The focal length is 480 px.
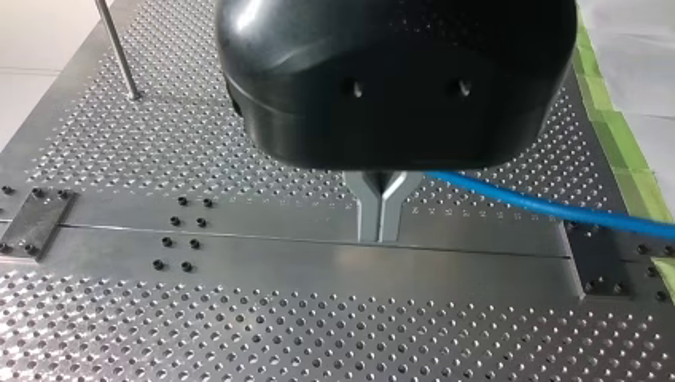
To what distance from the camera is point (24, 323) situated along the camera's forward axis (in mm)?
472

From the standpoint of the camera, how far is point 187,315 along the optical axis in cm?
48.1

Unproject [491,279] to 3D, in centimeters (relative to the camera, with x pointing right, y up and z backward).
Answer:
(15.8, -7.8, -51.6)

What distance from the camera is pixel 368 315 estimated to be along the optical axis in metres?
0.48

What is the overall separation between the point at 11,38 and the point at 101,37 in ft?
4.03

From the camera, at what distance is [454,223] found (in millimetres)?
563

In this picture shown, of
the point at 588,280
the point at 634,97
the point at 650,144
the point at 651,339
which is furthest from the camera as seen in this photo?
the point at 634,97

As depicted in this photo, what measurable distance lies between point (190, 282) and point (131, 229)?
0.10 meters

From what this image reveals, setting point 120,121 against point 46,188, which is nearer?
point 46,188

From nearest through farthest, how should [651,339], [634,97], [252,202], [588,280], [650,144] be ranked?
[651,339]
[588,280]
[252,202]
[650,144]
[634,97]

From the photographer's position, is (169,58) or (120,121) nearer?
(120,121)

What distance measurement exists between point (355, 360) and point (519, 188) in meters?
0.30

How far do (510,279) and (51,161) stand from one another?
57.2cm

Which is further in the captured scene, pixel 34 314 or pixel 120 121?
pixel 120 121

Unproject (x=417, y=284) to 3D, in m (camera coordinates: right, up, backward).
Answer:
(0.079, -0.082, -0.510)

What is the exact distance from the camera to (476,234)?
55.4 cm

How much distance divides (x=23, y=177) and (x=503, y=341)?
23.13 inches

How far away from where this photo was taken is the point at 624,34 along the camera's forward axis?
850 millimetres

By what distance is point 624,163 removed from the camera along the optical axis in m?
0.63

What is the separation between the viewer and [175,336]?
0.47 meters

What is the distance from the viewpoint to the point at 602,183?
609 mm

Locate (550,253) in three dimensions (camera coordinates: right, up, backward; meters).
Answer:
(0.229, -0.053, -0.538)

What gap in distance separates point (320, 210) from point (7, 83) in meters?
1.62
